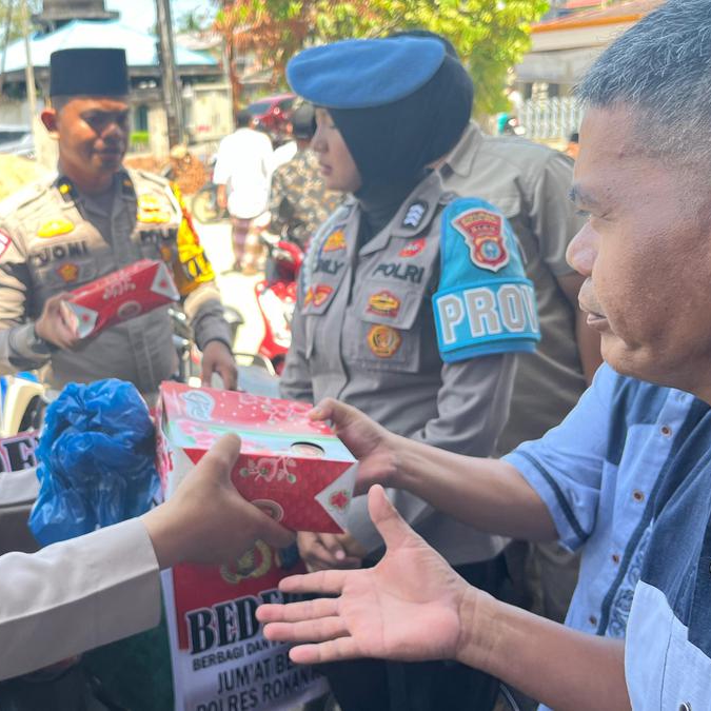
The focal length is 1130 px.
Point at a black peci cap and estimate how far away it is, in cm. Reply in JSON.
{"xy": [89, 73], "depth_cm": 229.1}
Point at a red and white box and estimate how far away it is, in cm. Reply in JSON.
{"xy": [267, 453], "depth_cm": 118.6}
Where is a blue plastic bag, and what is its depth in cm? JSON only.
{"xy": [94, 460], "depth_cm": 126.6}
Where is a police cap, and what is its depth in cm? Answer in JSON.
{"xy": [364, 71], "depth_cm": 171.0}
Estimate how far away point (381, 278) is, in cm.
167.2
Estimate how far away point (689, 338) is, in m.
0.95
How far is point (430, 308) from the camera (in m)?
1.63
